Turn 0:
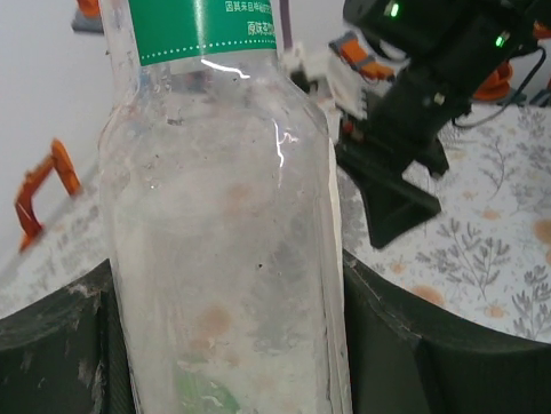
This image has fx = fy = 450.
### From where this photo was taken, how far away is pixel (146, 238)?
The depth is 9.1 cm.

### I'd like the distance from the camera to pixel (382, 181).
About 36.7 cm.

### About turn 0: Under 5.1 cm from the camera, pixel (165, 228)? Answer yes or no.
no

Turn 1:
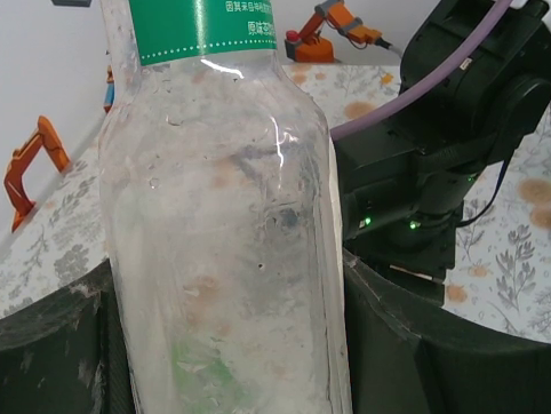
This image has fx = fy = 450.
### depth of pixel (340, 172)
About 27.7 cm.

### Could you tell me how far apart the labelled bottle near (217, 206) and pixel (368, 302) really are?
Straight line: 3.6 cm.

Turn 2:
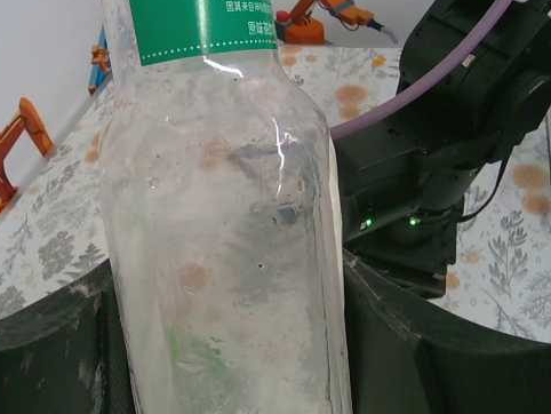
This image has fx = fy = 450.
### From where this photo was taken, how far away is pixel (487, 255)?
It's roughly 49.3 cm from the lens.

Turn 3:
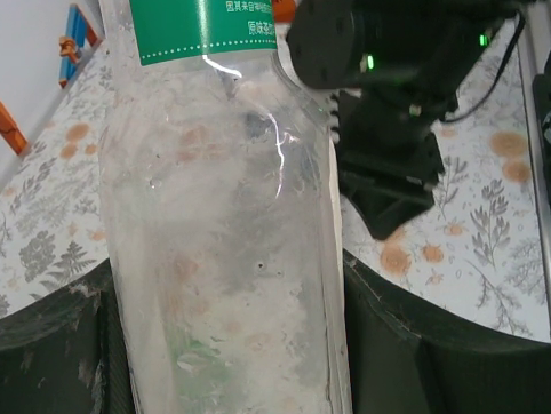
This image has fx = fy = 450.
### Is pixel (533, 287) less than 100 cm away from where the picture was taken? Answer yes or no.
yes

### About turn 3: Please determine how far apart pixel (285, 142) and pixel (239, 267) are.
Just about 2.8 cm.

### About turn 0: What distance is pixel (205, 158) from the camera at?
Approximately 9.0 cm.

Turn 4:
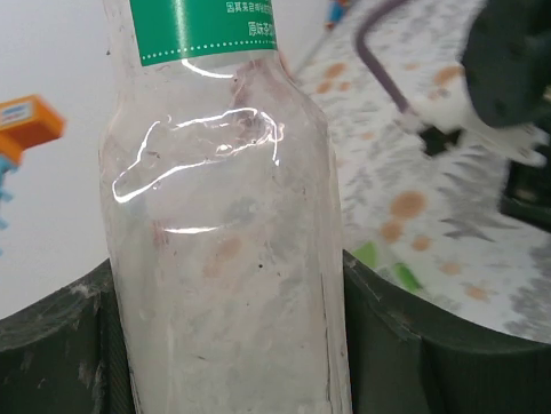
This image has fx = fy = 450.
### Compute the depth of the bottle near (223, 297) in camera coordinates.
Its depth is about 9.3 cm.

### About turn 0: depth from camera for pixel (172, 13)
Pixel (172, 13) sits about 8.9 cm away.

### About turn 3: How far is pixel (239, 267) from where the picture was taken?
9.2 cm or so.

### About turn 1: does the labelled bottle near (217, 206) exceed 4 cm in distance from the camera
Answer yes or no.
yes

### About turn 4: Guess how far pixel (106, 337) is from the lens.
Estimated at 9.3 cm.

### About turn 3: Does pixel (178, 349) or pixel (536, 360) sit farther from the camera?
Pixel (178, 349).

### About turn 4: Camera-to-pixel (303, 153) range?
The camera is 9.7 cm from pixel (303, 153).

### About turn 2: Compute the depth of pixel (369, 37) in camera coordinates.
Somewhere near 81.6 cm.

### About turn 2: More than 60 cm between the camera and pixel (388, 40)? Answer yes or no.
yes

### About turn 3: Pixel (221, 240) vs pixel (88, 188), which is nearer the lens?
Going with pixel (221, 240).

